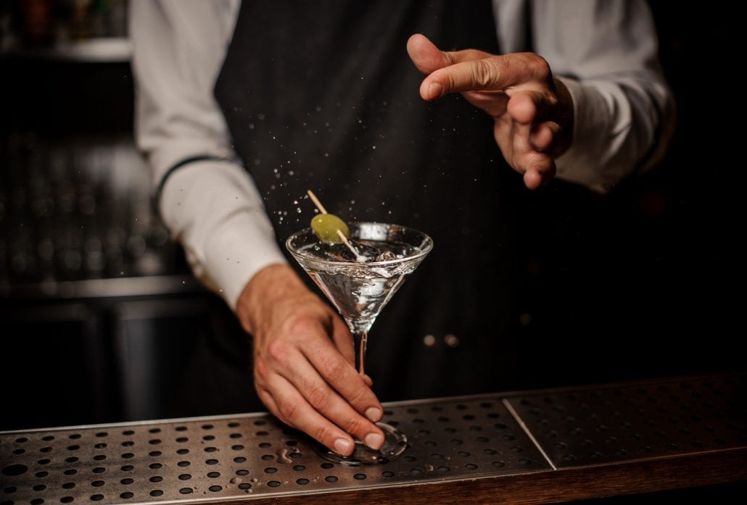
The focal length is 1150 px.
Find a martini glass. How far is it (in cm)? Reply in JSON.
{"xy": [362, 296], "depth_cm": 81.9}
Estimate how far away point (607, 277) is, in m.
1.057
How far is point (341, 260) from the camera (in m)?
0.812
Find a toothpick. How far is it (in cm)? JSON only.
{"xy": [339, 231], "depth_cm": 81.5}
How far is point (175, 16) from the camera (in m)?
1.067
